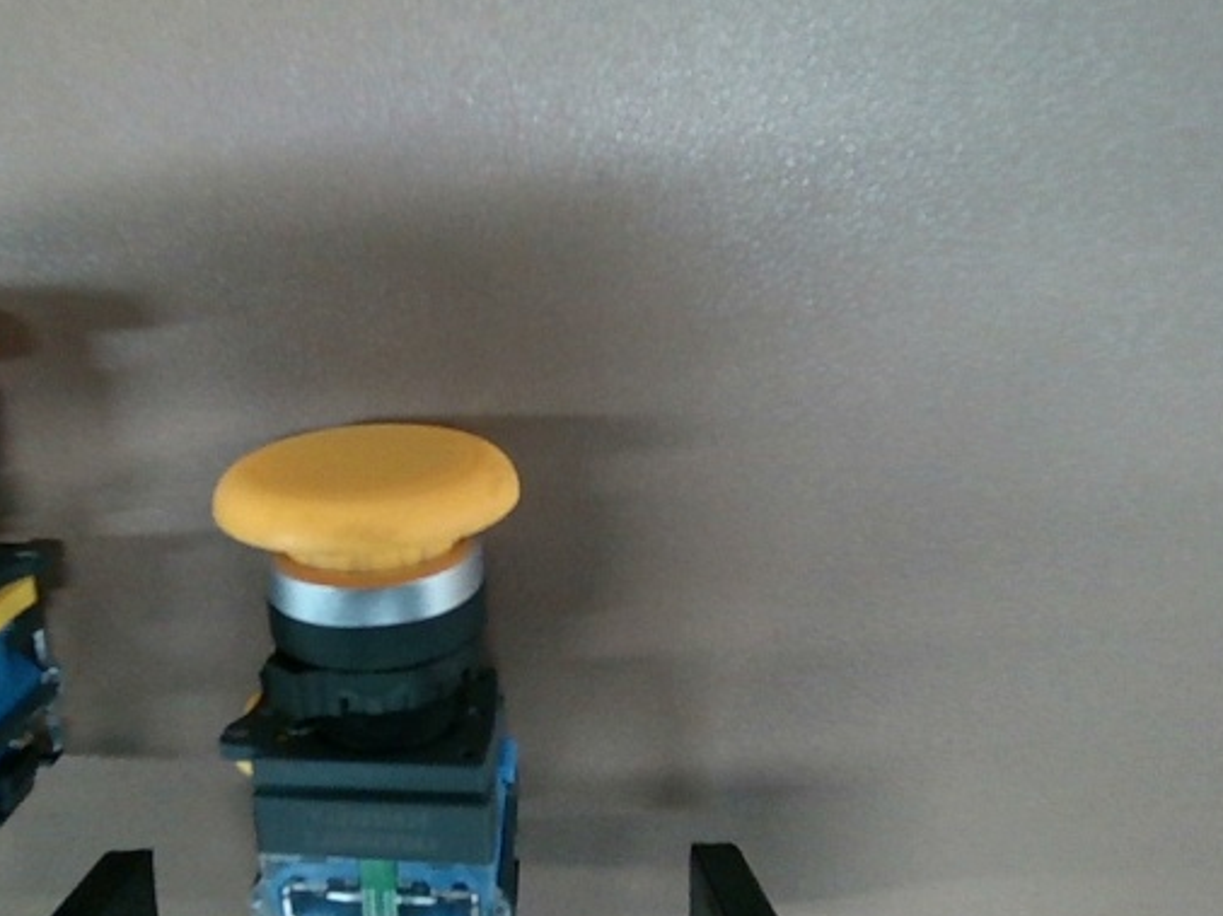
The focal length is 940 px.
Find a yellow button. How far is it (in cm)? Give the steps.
Pixel: (351, 499)
Edges: (213, 510), (519, 485)
Apparent span = sqrt((519 - 213)**2 + (510 - 485)**2) = 307 px
Actual span ~ 4.0 cm
Distance = focal length * actual span / apparent span = 940 * 4.0 / 307 = 12.2 cm
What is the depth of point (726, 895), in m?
0.13
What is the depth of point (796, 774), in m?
0.15
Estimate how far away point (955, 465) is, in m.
0.14
